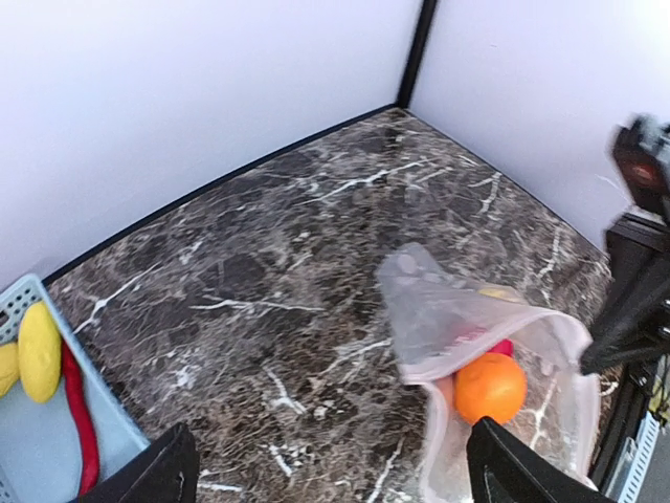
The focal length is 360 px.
Give the horizontal offset in the image from the fingertips to the blue-grey perforated basket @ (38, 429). Tell me briefly. Roughly 34.4 cm to the left.
Let me know the depth of the blue-grey perforated basket. Tell me briefly. 29.3 cm from the camera.
Which is in closer range of the fingertips, the long red chili or the orange ball? Tell me briefly. The orange ball sits closer.
The blue-grey perforated basket - up or down from the gripper axis in the wrist image? Tell me briefly. Go down to aim at the blue-grey perforated basket.
